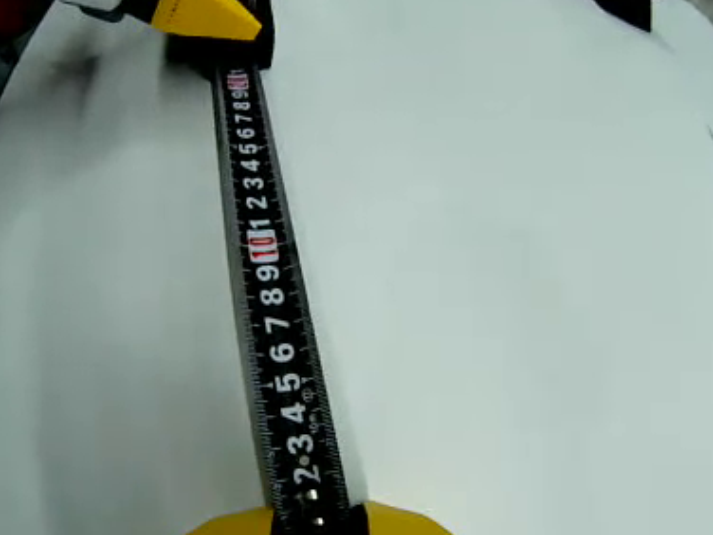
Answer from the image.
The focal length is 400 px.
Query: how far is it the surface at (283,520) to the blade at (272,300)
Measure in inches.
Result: 2.6
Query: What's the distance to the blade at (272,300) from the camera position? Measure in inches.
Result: 4.9
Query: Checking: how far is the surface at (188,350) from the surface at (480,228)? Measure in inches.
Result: 5.0
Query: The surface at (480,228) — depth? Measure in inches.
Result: 6.5
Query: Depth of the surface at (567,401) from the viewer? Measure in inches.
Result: 5.5
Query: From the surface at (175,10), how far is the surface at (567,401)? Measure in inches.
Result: 9.2
